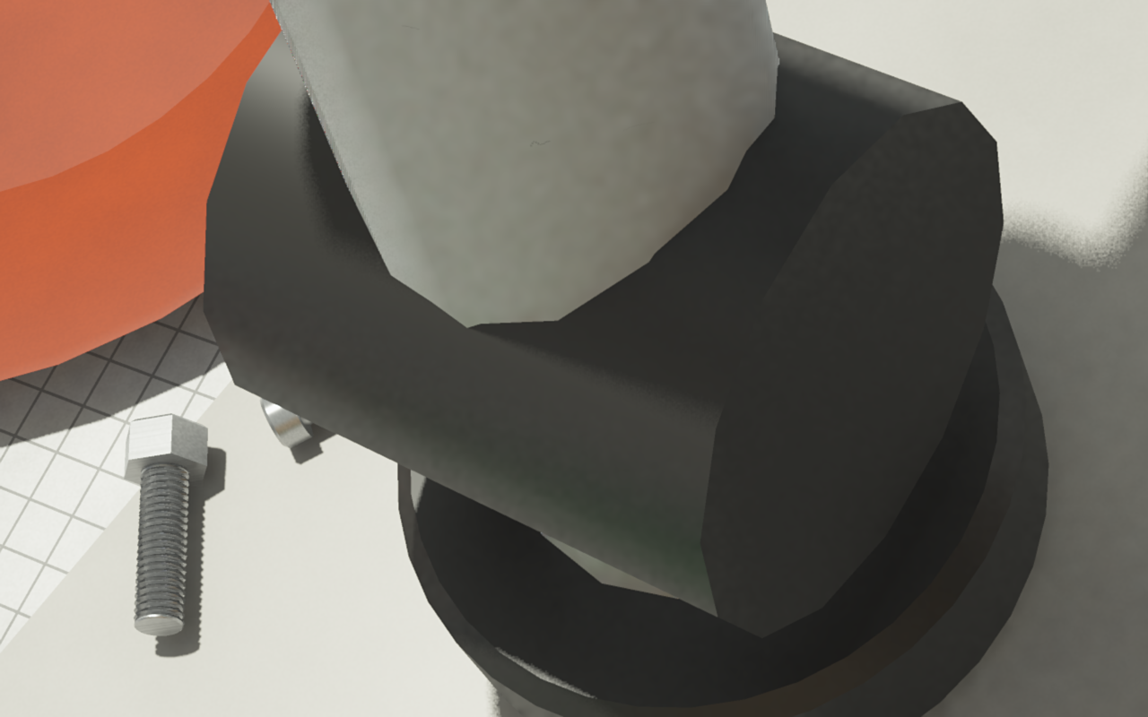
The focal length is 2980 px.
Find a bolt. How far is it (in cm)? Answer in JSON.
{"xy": [162, 533], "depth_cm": 58.6}
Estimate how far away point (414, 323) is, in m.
0.455
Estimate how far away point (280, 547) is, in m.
0.591
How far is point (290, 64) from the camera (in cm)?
46.8
